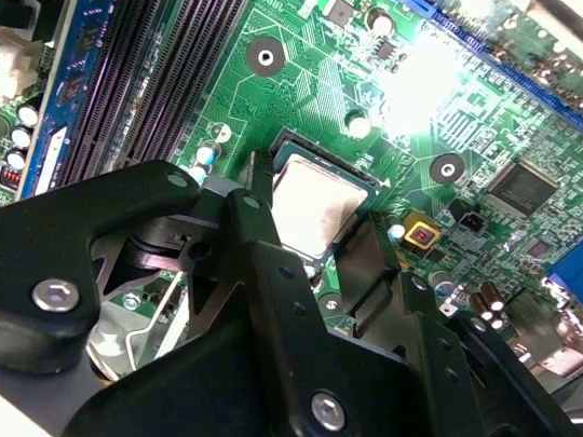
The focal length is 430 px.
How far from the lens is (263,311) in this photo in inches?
2.99

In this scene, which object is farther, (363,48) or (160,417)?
(363,48)

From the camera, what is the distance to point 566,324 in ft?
0.55

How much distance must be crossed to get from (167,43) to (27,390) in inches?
4.24

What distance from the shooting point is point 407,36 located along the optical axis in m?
0.13

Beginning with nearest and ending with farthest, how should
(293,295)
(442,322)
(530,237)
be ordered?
(293,295)
(442,322)
(530,237)

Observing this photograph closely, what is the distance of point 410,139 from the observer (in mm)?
151

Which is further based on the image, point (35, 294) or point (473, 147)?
point (473, 147)

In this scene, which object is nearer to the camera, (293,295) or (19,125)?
(293,295)

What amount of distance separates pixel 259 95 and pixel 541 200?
110 millimetres

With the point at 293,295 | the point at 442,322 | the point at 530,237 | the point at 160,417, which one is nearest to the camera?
the point at 160,417

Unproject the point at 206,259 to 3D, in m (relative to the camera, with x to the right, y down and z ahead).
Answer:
(-0.022, 0.011, 0.110)

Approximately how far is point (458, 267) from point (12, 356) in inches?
6.41

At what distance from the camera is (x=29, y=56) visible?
12.4cm

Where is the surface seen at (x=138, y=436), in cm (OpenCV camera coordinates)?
(-2.0, 2.8, 5.3)

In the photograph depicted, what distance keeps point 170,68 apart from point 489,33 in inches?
3.62

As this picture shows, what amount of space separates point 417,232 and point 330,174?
1.68 inches

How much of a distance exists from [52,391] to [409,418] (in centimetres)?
6.1

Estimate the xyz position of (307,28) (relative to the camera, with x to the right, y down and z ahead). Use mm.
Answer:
(5, -58, 132)

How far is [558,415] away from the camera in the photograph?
0.10 meters

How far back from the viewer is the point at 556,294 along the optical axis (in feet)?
0.60

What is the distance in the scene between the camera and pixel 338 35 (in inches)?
5.23

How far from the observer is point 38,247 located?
69mm
